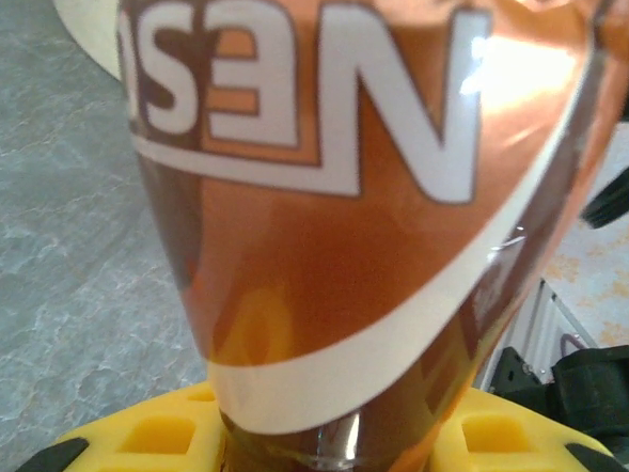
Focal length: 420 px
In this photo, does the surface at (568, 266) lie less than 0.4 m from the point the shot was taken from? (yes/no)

no

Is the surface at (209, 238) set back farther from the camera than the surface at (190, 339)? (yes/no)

no

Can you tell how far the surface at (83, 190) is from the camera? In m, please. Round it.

approximately 0.30 m

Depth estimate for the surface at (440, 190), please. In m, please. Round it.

approximately 0.04 m

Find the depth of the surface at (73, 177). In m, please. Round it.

approximately 0.30 m

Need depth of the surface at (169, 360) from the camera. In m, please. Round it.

approximately 0.28 m

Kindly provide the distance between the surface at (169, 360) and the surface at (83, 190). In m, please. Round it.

approximately 0.14 m

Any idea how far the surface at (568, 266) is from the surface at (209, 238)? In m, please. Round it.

approximately 0.72 m

